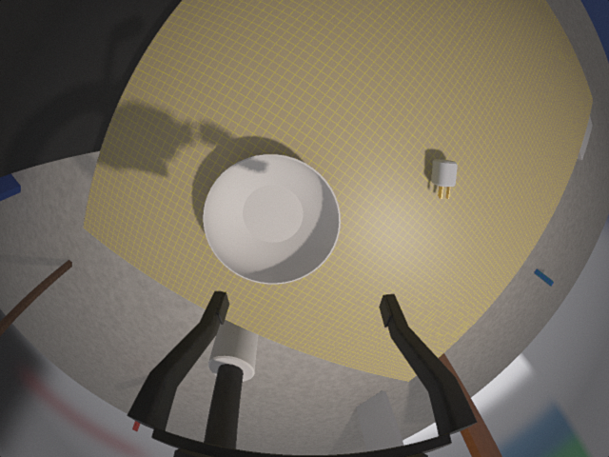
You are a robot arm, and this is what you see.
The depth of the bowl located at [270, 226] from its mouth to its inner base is 3.7cm.
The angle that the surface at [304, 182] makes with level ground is 30°.
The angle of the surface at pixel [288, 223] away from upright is 90°.
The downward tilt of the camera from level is 68°.
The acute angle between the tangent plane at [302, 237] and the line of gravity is 67°.
